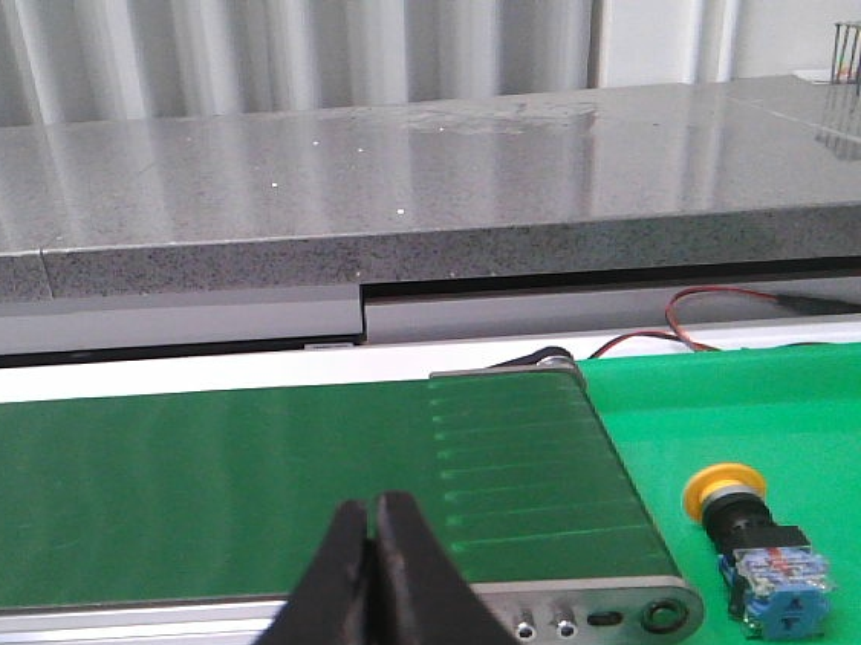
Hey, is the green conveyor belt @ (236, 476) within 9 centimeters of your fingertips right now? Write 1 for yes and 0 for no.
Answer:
0
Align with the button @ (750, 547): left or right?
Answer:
The button @ (750, 547)? right.
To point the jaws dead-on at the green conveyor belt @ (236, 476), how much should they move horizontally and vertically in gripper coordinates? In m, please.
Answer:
You'd move 0.061 meters to the left and 0.096 meters down.
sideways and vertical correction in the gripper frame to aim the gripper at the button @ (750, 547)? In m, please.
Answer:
In gripper coordinates, pointing the fingers straight at the button @ (750, 547) calls for a shift of 0.159 meters to the right and 0.122 meters down.
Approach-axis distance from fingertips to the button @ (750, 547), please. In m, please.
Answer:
Looks like 0.177 meters.
